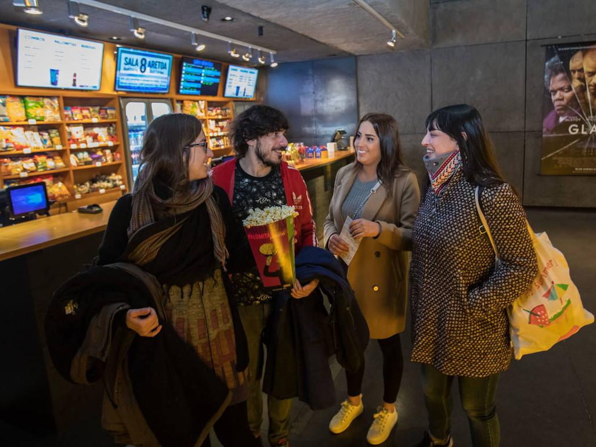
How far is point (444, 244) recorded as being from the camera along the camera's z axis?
1.81m

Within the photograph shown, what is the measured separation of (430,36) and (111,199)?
5619mm

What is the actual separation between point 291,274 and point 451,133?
817 millimetres

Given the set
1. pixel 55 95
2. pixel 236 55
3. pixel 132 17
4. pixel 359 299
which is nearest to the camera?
pixel 359 299

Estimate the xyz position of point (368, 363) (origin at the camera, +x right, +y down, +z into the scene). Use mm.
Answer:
(481, 955, 3251)

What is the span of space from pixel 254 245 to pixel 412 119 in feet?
23.9

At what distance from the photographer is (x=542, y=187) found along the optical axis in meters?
7.70

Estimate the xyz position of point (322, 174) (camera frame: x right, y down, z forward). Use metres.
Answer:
(0.32, -0.65, 6.29)

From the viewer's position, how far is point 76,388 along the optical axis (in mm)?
2686

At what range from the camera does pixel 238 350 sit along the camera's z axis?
6.08ft

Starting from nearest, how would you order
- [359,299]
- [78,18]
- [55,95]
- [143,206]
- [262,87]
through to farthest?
[143,206] → [359,299] → [78,18] → [55,95] → [262,87]

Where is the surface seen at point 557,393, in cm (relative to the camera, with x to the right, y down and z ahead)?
(152, 100, 277)

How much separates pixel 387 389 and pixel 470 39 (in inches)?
268

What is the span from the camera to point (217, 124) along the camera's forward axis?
8.83m

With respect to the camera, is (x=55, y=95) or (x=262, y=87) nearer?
(x=55, y=95)

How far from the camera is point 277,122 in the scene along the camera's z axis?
7.22 ft

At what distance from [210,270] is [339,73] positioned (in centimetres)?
768

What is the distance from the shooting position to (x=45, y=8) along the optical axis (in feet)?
15.5

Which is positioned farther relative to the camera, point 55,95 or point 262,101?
point 262,101

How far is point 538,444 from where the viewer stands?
2347 mm

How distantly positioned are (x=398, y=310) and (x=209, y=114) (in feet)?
22.6

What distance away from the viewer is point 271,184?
2.17 metres

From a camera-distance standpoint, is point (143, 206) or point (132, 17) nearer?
point (143, 206)
